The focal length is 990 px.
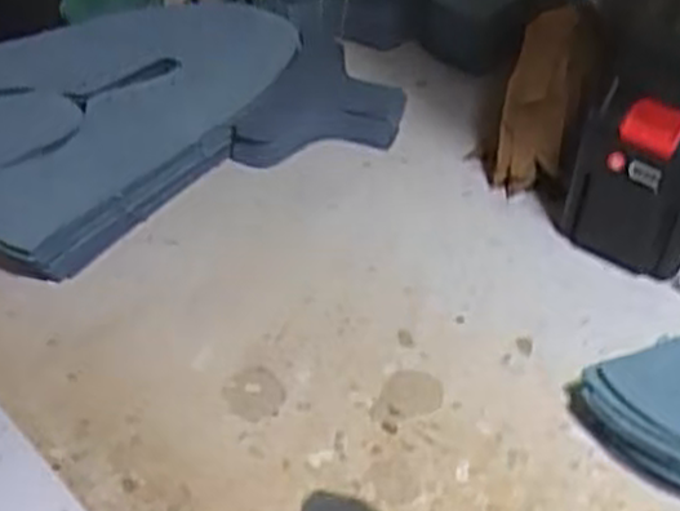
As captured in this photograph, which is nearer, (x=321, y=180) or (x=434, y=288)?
(x=434, y=288)

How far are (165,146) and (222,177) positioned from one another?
0.140 feet

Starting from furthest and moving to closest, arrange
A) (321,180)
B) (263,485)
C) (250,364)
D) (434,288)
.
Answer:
(321,180), (434,288), (250,364), (263,485)

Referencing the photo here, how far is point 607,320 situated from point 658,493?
0.381ft

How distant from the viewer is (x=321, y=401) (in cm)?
49.7

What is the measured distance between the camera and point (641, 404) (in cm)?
48.0

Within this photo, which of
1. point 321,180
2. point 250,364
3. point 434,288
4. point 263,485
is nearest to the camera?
point 263,485

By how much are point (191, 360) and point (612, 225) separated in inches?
10.18

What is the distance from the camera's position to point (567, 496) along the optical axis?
0.465m

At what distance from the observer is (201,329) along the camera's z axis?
0.538 m

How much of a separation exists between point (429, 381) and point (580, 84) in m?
0.230

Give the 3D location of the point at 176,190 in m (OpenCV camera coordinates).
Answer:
(-0.103, -0.041, 0.623)

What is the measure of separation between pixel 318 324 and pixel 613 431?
162 mm

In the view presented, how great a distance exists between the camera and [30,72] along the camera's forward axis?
0.672 meters

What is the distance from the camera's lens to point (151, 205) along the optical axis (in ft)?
1.964

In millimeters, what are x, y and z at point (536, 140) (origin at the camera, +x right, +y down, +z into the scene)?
(123, -73, 632)

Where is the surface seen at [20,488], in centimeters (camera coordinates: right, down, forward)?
(-14.3, 10.4, 43.8)

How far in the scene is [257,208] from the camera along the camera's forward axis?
2.085 feet

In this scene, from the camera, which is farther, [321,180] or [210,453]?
[321,180]

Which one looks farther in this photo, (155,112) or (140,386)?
(155,112)

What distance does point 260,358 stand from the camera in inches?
20.37

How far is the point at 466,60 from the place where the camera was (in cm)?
77.3

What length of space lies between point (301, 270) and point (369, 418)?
12.2 centimetres
